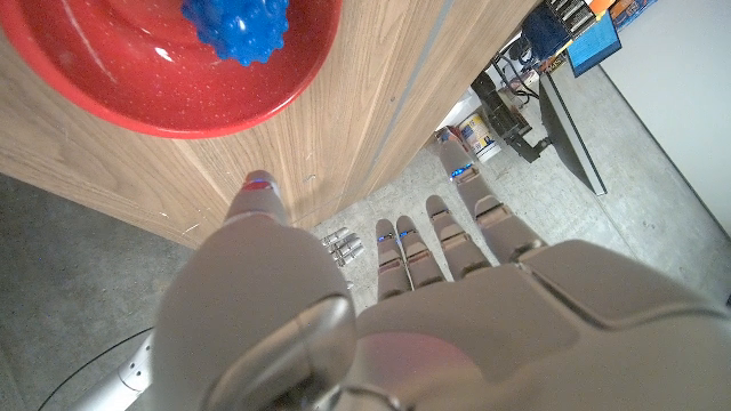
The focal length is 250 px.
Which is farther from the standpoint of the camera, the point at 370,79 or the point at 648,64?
the point at 648,64

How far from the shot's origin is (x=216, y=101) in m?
0.20

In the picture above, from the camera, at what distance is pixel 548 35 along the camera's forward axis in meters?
0.62

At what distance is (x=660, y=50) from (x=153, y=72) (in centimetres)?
245.9

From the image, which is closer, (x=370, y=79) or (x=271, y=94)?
(x=271, y=94)

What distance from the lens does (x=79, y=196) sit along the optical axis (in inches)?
9.91

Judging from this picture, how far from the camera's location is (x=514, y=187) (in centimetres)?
131.6

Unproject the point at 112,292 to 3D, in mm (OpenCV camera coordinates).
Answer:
(-832, 225, 828)

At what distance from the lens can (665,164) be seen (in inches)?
65.92

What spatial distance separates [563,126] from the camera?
0.75 metres

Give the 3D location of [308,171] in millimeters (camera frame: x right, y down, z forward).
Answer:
(-120, -88, 524)

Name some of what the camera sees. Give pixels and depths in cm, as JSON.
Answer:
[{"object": "knobbly stress ball", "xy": [238, 27], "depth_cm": 14.0}, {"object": "bowl", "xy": [136, 79], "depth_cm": 16.7}]

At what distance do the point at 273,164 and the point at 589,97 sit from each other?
212.9 cm

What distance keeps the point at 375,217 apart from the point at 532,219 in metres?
0.84

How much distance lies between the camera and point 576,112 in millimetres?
1584

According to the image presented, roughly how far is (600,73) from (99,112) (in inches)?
99.49

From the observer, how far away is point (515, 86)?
99.0cm

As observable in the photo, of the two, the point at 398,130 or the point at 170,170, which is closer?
the point at 170,170
